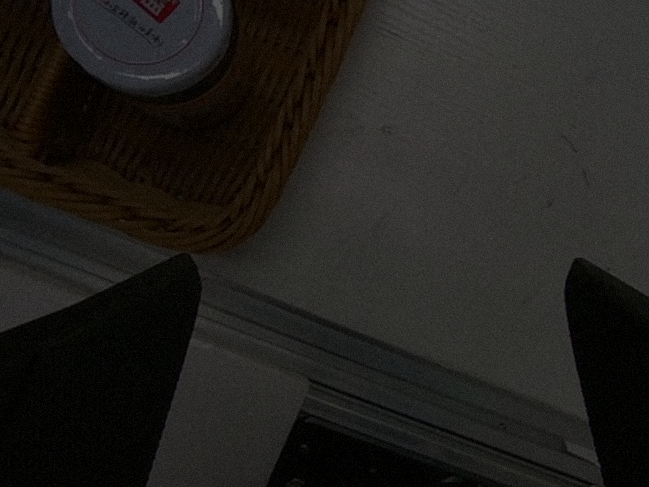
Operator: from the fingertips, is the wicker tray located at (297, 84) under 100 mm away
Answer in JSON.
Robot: {"value": false}
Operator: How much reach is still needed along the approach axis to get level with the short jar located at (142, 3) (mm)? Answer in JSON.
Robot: {"value_mm": 111}
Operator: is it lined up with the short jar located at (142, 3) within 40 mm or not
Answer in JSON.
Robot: {"value": false}
